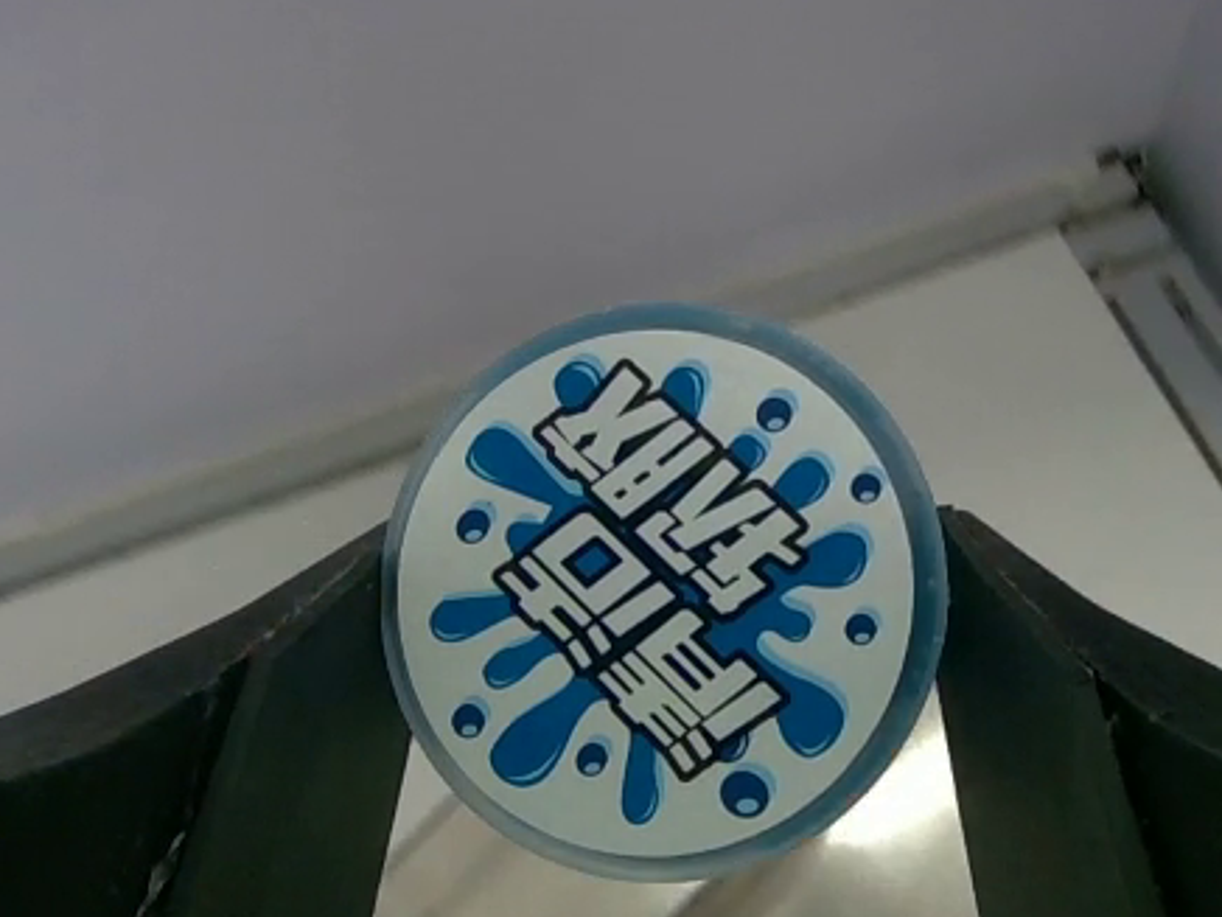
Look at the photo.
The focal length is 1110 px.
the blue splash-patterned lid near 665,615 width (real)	6.1 cm.
